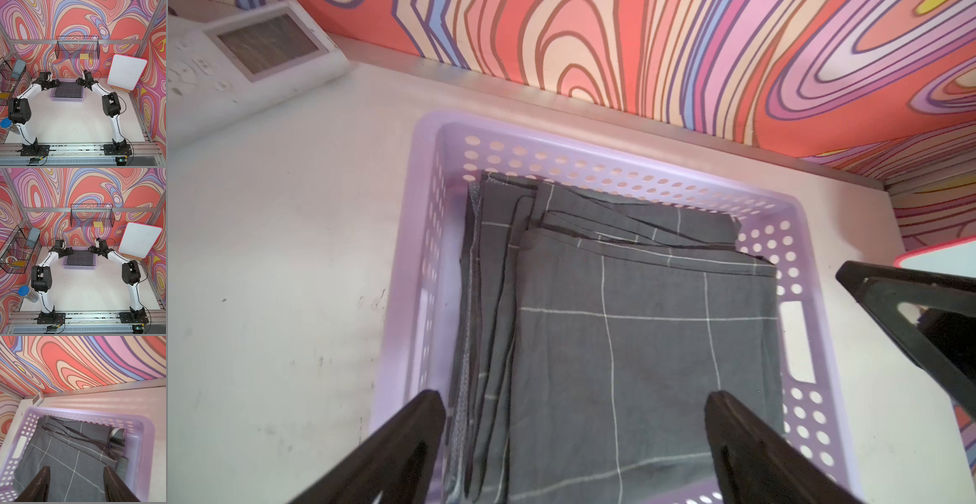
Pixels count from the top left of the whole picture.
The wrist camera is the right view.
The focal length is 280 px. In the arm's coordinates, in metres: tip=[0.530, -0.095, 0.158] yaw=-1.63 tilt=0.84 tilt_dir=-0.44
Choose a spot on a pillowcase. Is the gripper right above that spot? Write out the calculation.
Pillowcase: pixel (627, 348)
Spot straight below the gripper: (521, 380)
Gap right in the image ≈ 0.079 m
Gap up in the image ≈ 0.015 m
Image right, in the arm's axes = (cos(yaw), sin(yaw)) = (cos(-1.63), sin(-1.63)) = (-0.059, -0.998)
Image up, in the arm's axes = (-sin(yaw), cos(yaw)) = (0.998, -0.059)
Move = gap right × image right + gap up × image up = 0.079 × (-0.059, -0.998) + 0.015 × (0.998, -0.059) = (0.010, -0.080) m
New position = tip + move = (0.530, -0.095) + (0.010, -0.080) = (0.540, -0.175) m
Length of the move = √(0.010² + (-0.080)²) = 0.081 m
Lined up (within 0.02 m)? 0.081 ≥ 0.02, so no
